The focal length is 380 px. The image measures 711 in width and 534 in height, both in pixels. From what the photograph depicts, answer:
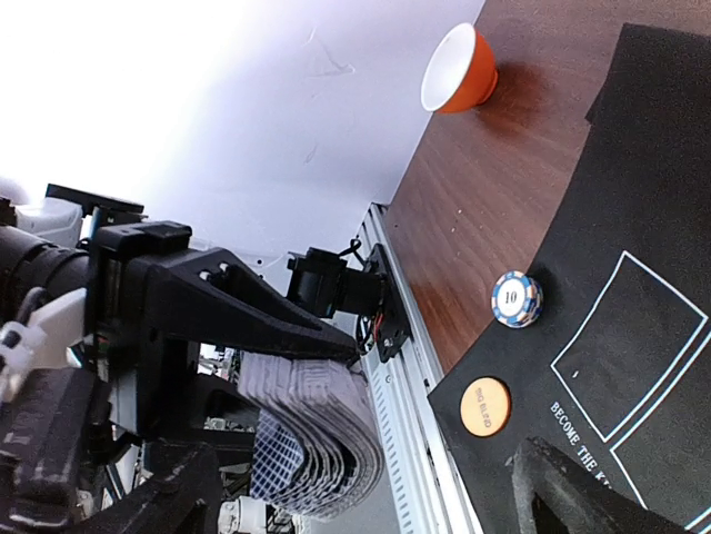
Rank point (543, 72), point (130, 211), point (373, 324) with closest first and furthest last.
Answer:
point (543, 72) → point (130, 211) → point (373, 324)

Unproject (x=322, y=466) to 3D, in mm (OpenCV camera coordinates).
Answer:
(-11, 61, 102)

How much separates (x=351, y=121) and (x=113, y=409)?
57.0 centimetres

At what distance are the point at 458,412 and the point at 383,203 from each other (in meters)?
0.462

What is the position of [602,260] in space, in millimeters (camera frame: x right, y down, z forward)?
(160, -2, 214)

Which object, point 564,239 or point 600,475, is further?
point 564,239

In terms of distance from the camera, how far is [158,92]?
528 millimetres

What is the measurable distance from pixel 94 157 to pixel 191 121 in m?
0.223

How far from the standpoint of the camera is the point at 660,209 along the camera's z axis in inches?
6.92

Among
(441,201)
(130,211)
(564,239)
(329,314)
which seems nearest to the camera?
(564,239)

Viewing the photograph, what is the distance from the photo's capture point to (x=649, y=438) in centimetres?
15.1

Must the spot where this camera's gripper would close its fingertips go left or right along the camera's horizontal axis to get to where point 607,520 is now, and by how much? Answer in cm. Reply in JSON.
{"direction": "right", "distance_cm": 4.6}

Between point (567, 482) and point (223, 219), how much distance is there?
71.5 cm

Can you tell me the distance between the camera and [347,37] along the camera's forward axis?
510mm

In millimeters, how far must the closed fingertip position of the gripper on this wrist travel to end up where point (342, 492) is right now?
22

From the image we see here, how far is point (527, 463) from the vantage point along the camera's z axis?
0.089 metres

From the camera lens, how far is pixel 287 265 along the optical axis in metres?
0.466

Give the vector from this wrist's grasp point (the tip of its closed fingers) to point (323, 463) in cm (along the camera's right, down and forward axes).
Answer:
(-1.3, 0.5, 1.0)

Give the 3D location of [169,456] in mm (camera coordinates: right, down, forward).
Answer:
(-73, 74, 119)

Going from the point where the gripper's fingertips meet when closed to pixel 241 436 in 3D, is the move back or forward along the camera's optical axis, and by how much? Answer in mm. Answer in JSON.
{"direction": "forward", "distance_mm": 48}

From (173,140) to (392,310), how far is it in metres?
0.473

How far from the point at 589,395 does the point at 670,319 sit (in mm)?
72

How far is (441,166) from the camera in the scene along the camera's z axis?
0.475m

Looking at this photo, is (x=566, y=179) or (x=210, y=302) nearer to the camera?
(x=210, y=302)

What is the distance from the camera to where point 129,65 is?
1.601 ft

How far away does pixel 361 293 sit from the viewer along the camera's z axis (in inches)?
20.04
